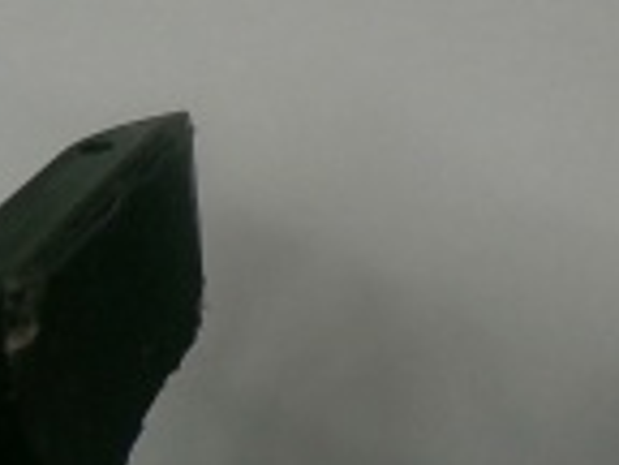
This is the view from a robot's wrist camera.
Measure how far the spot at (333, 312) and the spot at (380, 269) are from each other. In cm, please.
It comes to 1.0 centimetres.

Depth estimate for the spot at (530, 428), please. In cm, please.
Its depth is about 12.8 centimetres.

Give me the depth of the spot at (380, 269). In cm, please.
Maybe 14.0 centimetres.

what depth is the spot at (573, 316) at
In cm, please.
Estimated at 13.5 centimetres.

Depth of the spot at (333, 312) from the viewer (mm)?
The depth is 137 millimetres.

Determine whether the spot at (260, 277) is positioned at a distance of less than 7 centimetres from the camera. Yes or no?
no

